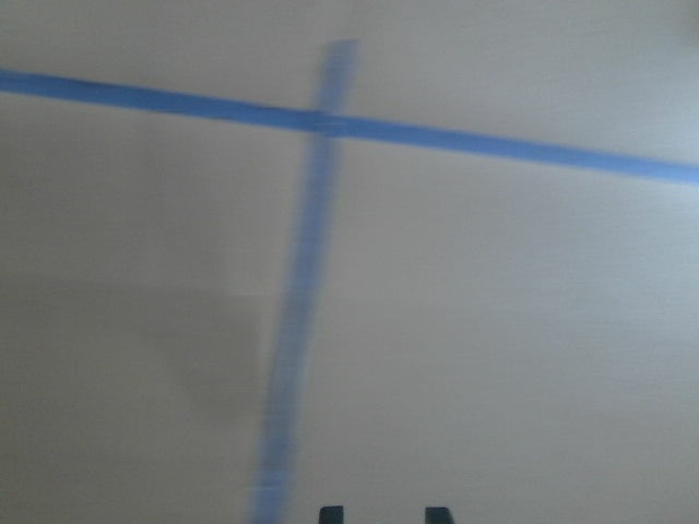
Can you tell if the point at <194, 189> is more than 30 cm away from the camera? No.
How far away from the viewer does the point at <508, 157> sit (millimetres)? About 233 mm.
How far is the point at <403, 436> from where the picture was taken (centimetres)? About 22.7 cm.
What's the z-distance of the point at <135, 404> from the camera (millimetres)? About 211 mm.
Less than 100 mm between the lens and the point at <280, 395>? No.
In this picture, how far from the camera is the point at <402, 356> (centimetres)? About 22.7 cm.
